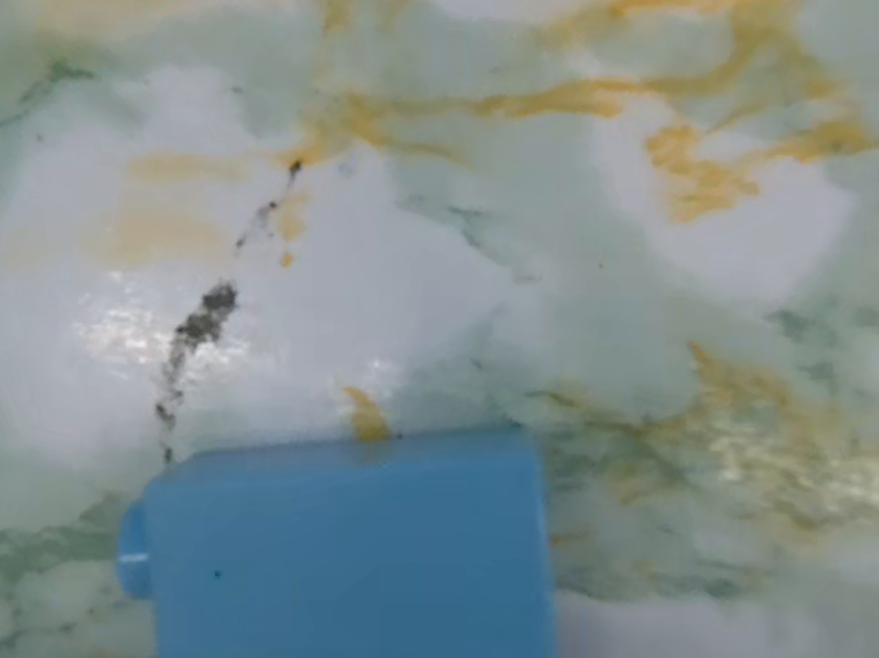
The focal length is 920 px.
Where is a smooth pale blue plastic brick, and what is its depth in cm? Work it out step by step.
Location: (340, 569)
Opposite edges: (157, 649), (550, 618)
Size in the image = √((550 - 157)² + (649 - 618)²) = 394 px
Real size ≈ 3.8 cm
Distance from the camera = focal length × real size / size in the image = 920 × 3.8 / 394 = 8.9 cm
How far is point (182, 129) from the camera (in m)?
0.104
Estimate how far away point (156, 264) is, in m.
0.104
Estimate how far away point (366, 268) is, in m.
0.102
